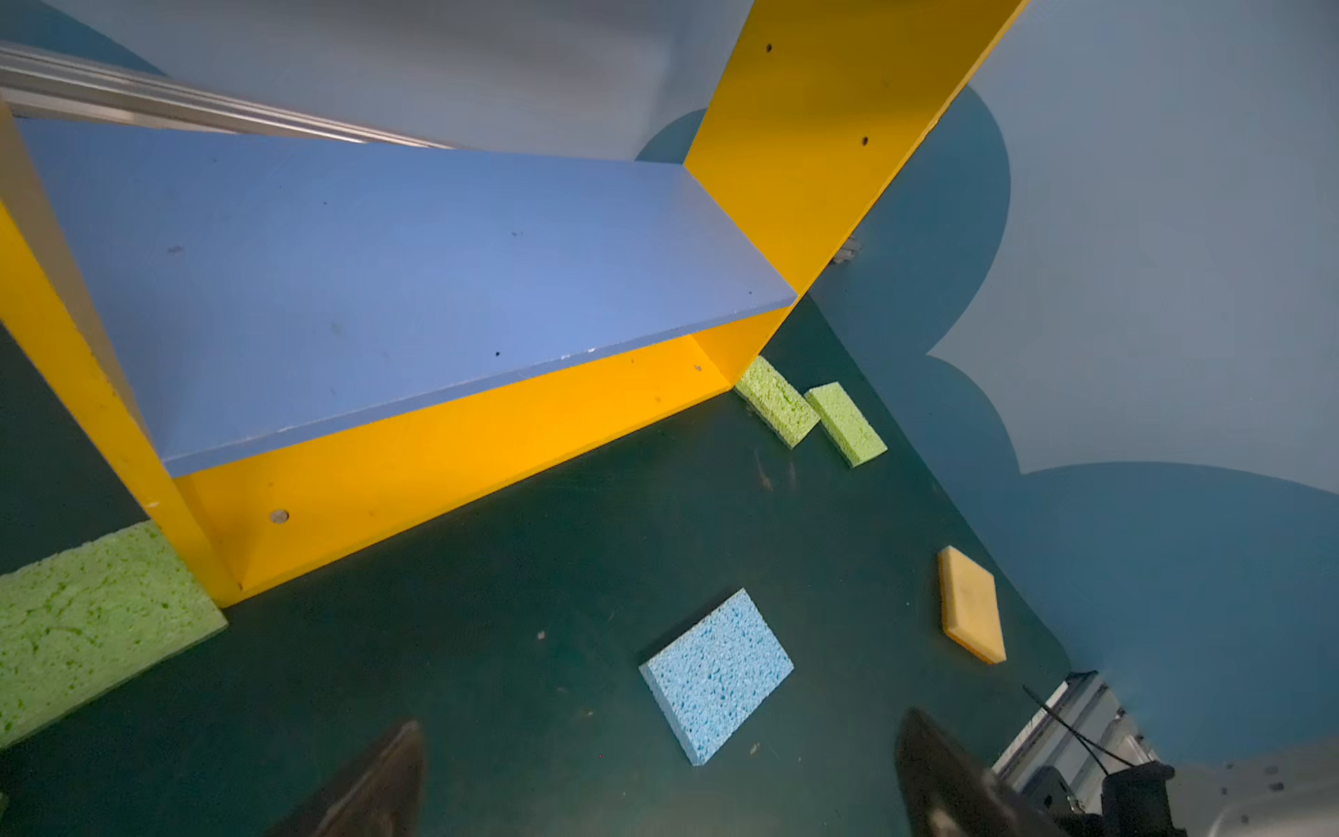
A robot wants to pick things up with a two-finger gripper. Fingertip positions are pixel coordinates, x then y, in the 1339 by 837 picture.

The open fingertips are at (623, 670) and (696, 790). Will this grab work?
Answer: No

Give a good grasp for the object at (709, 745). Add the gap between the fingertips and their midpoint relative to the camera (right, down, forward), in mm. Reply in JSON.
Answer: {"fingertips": [[686, 617], [750, 725]], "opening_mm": 90, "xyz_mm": [48, 161, 384]}

